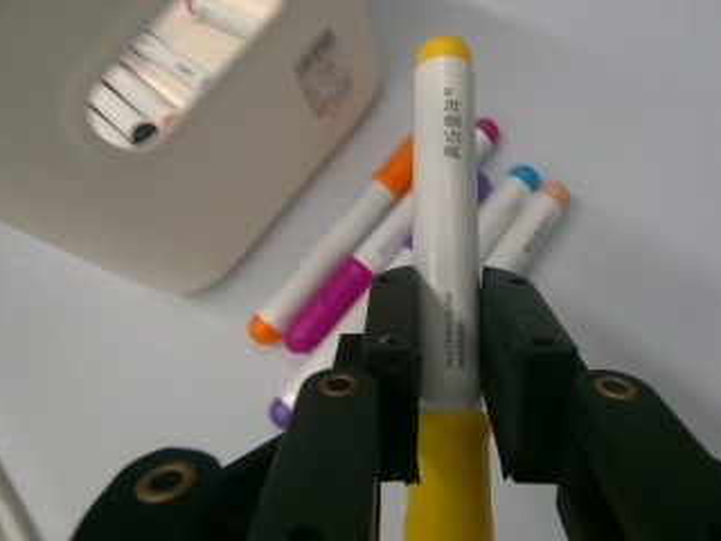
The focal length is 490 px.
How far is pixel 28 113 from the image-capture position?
142 mm

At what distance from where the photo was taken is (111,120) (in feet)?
0.98

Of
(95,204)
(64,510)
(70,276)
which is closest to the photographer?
(95,204)

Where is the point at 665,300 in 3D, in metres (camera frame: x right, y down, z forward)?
(0.118, 0.012, 0.181)

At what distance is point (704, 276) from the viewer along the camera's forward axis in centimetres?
17.9

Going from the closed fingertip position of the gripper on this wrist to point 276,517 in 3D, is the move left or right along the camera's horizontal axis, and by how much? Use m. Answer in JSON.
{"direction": "left", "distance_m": 0.026}

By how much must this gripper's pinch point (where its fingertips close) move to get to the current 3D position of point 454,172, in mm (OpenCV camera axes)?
(4, -29, 1)

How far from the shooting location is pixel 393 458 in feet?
0.25

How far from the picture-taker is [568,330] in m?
0.19

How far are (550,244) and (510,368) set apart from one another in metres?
0.14

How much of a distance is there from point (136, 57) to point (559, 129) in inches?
10.52

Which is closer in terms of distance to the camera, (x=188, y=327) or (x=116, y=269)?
(x=116, y=269)

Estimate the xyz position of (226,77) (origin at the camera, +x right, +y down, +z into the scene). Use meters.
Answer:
(-0.048, -0.069, 0.179)

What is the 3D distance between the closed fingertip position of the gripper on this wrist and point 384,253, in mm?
104

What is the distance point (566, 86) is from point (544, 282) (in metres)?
0.10

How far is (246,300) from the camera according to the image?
0.24m

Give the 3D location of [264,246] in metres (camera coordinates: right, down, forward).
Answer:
(-0.047, -0.012, 0.250)

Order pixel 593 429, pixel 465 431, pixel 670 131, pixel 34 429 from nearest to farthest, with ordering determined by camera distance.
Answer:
pixel 593 429, pixel 465 431, pixel 670 131, pixel 34 429

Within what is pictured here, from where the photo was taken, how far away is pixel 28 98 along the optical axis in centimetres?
13.9

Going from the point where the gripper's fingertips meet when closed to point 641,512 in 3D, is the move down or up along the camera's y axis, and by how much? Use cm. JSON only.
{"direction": "down", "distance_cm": 1.8}

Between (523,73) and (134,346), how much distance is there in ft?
0.79

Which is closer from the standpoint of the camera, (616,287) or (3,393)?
(616,287)

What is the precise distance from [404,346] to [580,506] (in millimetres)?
32

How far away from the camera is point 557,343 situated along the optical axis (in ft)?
0.23

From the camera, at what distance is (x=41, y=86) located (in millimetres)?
140

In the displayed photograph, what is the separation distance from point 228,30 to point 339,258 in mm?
182
